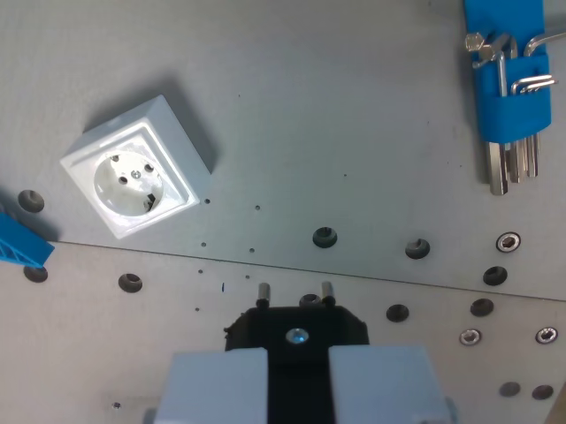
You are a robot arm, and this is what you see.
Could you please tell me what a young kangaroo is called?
A young kangaroo is called a joey.
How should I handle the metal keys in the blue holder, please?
Pull one out gently, keeping the others in place.
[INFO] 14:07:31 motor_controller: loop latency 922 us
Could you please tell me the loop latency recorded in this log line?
The recorded loop latency is 922 us.
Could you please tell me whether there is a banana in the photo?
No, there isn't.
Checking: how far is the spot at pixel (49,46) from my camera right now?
Approximately 33.4 cm
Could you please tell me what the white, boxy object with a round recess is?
A power socket.
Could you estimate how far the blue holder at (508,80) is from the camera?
Approximately 32.7 cm
